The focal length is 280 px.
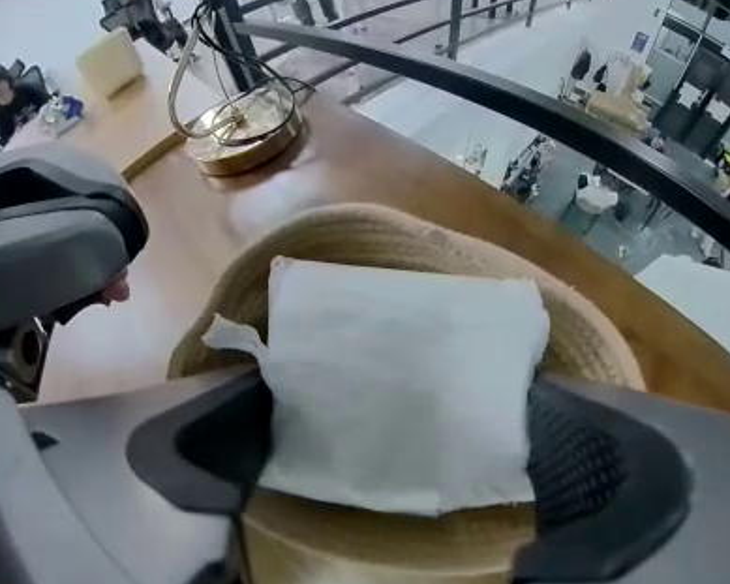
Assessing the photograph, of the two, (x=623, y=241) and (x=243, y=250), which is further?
(x=623, y=241)

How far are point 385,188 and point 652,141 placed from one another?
19.216ft

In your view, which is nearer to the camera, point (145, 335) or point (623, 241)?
point (145, 335)

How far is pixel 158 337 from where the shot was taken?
0.25m

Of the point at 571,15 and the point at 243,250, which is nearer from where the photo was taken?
the point at 243,250

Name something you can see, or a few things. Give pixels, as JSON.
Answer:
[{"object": "holder", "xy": [368, 536]}, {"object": "tissues", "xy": [402, 370]}]

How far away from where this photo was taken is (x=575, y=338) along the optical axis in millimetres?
120

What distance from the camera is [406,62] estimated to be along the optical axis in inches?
11.72

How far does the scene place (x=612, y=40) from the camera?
10.152 ft

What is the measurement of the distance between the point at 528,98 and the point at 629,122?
6.91m

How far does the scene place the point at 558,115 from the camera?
0.21 metres

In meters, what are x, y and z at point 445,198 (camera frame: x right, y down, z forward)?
(0.079, -0.091, 0.258)

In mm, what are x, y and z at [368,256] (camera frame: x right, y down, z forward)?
(2, -21, 169)

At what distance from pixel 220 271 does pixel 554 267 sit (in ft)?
1.01

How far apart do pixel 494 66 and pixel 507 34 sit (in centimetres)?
67.8

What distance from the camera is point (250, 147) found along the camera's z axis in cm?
29.2

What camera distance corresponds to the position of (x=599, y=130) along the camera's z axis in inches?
7.69

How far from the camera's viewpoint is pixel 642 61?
2959 millimetres
